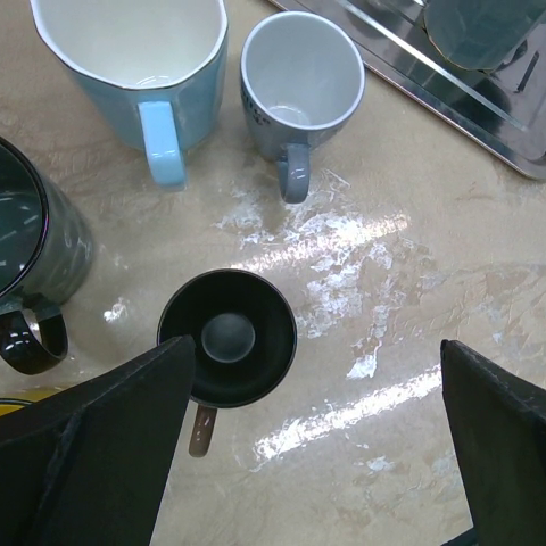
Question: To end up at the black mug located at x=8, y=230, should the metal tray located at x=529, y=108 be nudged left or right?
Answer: left

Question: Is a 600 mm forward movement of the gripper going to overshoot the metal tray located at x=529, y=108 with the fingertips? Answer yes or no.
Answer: yes

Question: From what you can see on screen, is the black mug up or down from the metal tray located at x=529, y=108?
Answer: down

